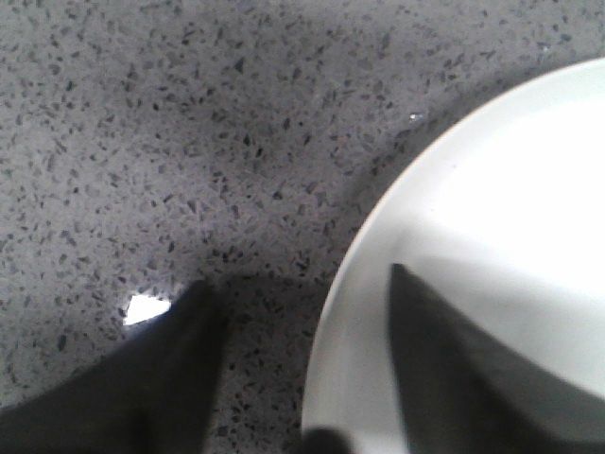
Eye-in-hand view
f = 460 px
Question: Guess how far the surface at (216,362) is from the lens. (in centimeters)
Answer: 11.4 centimeters

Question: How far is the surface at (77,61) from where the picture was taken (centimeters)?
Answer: 12.8 centimeters

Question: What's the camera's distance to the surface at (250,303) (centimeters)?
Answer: 12.8 centimeters

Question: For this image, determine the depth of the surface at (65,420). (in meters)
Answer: 0.063 meters

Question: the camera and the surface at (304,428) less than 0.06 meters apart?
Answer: no

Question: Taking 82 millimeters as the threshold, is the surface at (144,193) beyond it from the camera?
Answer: yes

